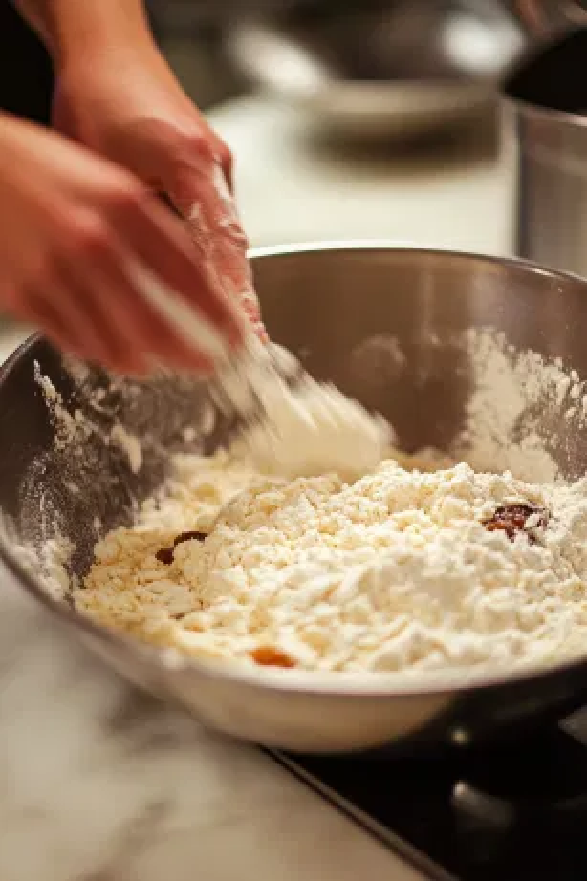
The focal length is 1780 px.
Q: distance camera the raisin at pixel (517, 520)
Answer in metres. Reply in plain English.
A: In camera coordinates, the raisin at pixel (517, 520) has a depth of 0.588 metres.
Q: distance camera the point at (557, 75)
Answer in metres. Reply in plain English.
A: In camera coordinates, the point at (557, 75) has a depth of 0.797 metres.
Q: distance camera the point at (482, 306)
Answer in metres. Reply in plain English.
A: In camera coordinates, the point at (482, 306) has a depth of 0.669 metres.
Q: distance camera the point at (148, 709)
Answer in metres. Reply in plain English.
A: In camera coordinates, the point at (148, 709) has a depth of 0.567 metres.
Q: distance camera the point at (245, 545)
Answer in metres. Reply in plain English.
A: In camera coordinates, the point at (245, 545) has a depth of 0.594 metres.
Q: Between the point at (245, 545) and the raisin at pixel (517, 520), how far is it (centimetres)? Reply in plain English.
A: From the raisin at pixel (517, 520) to the point at (245, 545) it is 9.1 centimetres.
